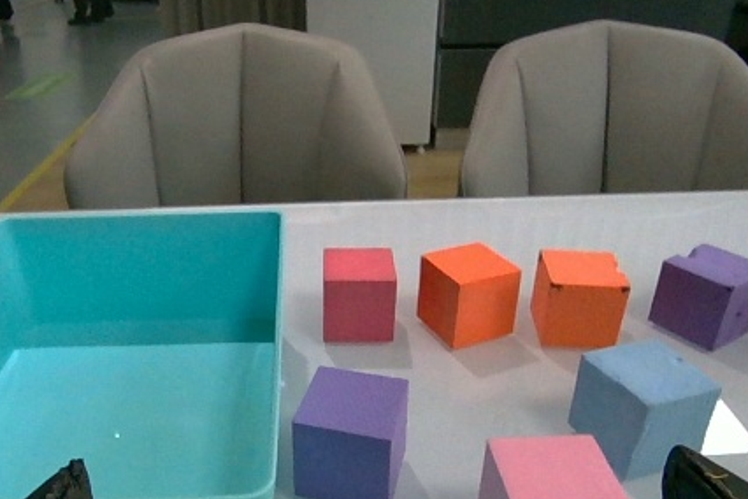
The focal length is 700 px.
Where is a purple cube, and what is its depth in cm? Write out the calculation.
Location: (710, 289)
Edges: (691, 341), (724, 251)
Size in pixels = √((724 − 691)² + (341 − 251)²) = 96 px
Real size ≈ 8.0 cm
Depth = focal length × real size / size in pixels = 700 × 8.0 / 96 = 58.3 cm
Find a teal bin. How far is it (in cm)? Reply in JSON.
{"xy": [109, 341], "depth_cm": 59.7}
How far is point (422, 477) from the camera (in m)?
0.457
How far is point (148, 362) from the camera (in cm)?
57.0
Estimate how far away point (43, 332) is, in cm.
60.9
